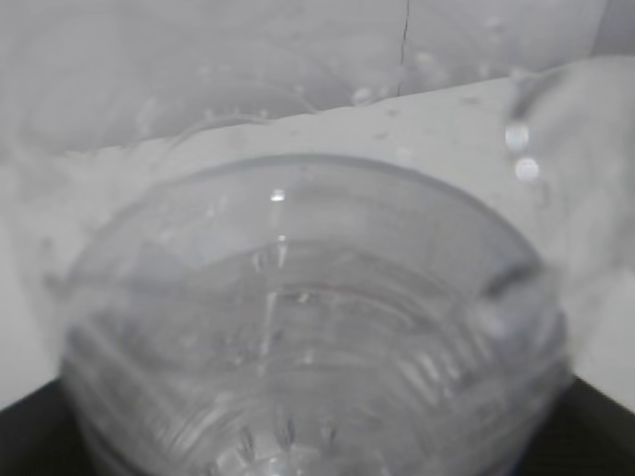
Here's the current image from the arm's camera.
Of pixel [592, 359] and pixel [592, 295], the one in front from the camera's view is pixel [592, 359].
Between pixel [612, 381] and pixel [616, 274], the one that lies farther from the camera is pixel [616, 274].
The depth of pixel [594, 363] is 194 mm.
